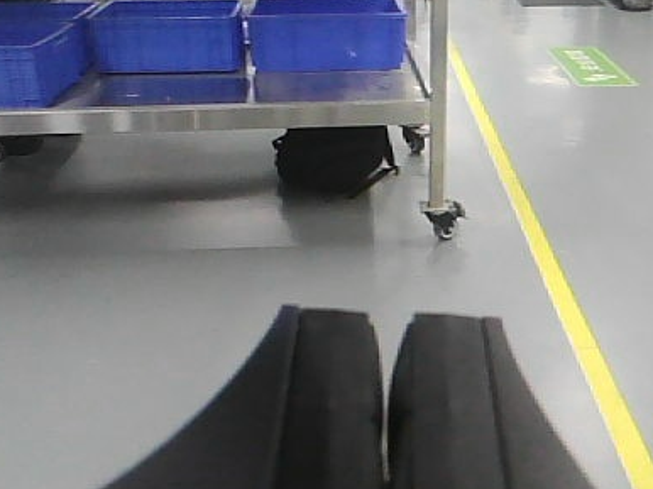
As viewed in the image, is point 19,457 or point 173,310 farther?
point 173,310

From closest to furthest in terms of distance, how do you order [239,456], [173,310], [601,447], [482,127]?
[239,456], [601,447], [173,310], [482,127]

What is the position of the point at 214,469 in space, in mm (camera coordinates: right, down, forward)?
(-10, 21, 81)

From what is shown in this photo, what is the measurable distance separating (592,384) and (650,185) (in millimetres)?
1061

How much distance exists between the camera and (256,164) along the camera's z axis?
265.9cm

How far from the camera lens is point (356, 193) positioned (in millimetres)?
2420

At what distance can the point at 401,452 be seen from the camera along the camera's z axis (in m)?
0.09

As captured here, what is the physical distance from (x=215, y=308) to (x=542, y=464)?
1.82 m

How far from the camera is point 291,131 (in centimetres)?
240.9

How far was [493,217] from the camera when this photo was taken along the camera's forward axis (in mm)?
2278

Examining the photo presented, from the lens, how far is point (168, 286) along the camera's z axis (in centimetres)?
197.5

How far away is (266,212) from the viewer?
7.669 feet

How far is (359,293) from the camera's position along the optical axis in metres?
1.93

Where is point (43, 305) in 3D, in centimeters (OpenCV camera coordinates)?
(-63.3, 13.5, 191.8)

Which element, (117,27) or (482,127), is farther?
(482,127)

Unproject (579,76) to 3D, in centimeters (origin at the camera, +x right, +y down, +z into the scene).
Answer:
(109.2, -72.2, 352.9)

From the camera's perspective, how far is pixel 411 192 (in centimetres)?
243.5

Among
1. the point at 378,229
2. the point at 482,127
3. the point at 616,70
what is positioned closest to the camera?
the point at 378,229

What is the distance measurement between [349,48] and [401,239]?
1.853ft

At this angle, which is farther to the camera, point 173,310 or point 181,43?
point 181,43

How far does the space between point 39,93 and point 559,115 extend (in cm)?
187.0

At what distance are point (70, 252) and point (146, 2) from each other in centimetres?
78.5

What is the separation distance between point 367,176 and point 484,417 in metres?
2.34
